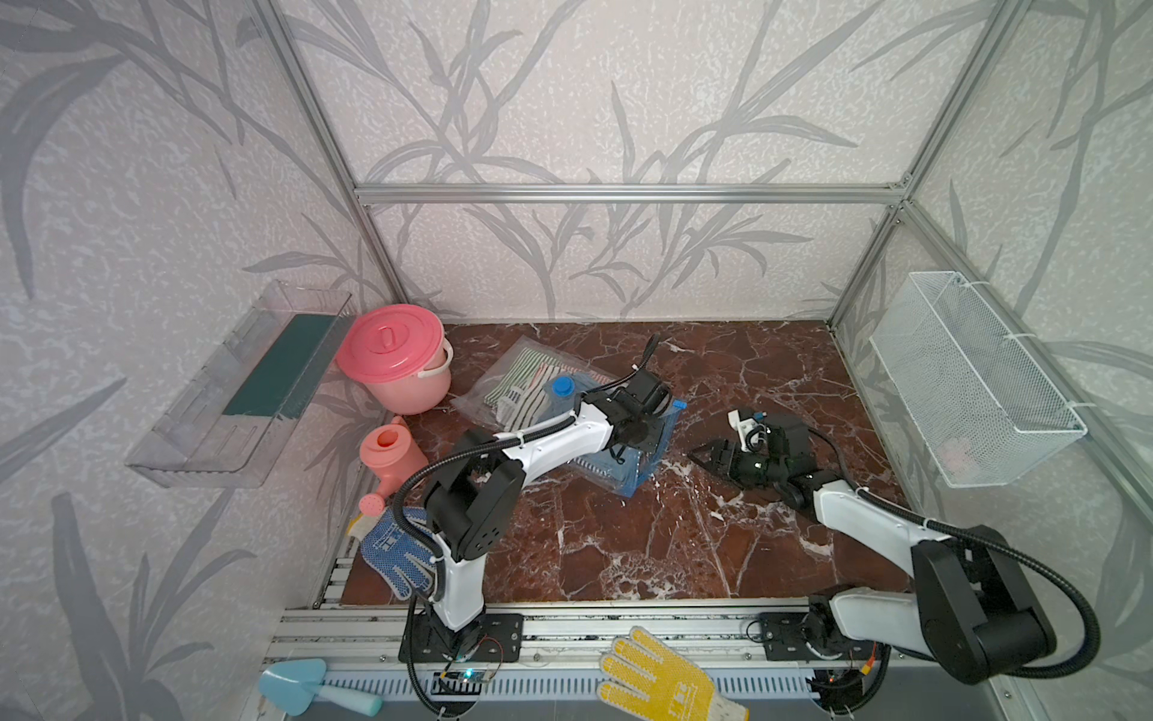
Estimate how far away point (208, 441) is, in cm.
63.3
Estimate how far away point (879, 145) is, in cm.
90.6
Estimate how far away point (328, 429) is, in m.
0.91
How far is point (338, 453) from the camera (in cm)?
93.4
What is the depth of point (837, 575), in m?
0.82
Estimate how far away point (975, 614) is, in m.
0.42
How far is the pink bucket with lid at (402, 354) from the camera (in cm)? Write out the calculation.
Physical size ≈ 22.9 cm
Edges: (371, 396), (433, 312)
Size in pixels = √((433 − 371)² + (396 − 312)²) = 104 px
Focal length ≈ 440 px
Depth = focal length × physical size / size in pixels = 440 × 22.9 / 104 = 96.9 cm
